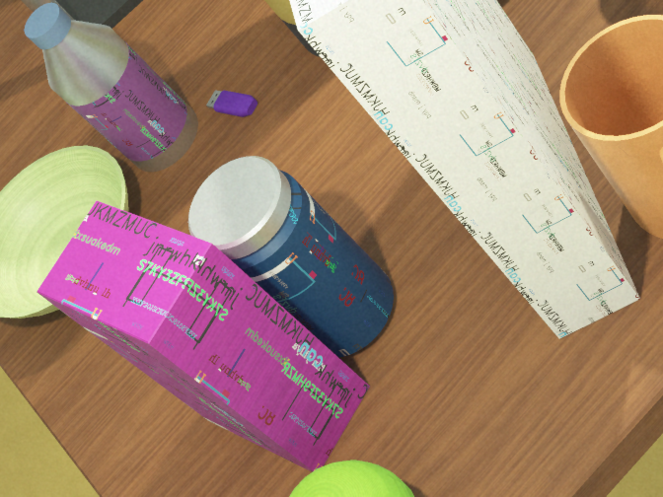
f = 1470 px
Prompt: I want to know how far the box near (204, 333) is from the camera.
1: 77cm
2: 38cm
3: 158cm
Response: 1

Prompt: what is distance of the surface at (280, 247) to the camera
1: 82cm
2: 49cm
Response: 1

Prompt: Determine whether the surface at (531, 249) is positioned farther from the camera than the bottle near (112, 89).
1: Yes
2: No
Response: 2

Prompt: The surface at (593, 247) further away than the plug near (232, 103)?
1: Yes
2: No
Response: 2

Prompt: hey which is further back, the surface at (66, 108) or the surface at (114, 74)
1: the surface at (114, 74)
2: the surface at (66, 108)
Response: 2

